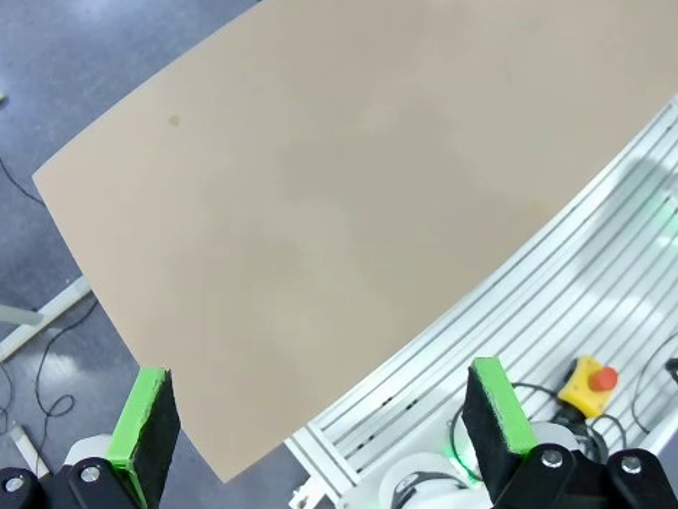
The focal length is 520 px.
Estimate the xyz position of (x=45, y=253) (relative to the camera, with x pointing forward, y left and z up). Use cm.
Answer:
(170.8, 106.8, -0.6)

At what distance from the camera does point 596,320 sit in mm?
834

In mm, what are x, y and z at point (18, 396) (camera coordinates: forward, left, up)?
(1595, 1148, -526)

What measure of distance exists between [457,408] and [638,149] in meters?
0.602

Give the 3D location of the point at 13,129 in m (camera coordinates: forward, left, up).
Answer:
(1.835, 1.344, 0.508)

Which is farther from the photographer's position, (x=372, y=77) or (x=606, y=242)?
(x=606, y=242)

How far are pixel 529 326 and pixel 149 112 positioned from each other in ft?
2.389

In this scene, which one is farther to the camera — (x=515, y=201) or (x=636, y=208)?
(x=636, y=208)

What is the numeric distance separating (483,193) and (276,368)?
15.31 inches

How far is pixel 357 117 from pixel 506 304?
0.392m

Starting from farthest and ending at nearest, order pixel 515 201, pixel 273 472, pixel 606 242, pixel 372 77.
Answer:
pixel 273 472
pixel 606 242
pixel 372 77
pixel 515 201

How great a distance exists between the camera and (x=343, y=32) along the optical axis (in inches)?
32.37

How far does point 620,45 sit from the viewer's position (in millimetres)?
799

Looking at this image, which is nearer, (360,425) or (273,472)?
(360,425)

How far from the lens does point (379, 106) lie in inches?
31.04

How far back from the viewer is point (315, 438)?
32.19 inches

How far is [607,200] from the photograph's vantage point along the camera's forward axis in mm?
878

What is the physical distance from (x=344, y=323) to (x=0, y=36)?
2.314 m

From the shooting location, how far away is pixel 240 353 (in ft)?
2.346

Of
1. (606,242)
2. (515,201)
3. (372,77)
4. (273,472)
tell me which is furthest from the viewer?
(273,472)

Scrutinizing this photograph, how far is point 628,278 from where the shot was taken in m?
0.846

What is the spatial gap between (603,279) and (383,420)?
45.3 centimetres

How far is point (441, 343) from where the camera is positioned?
841 mm
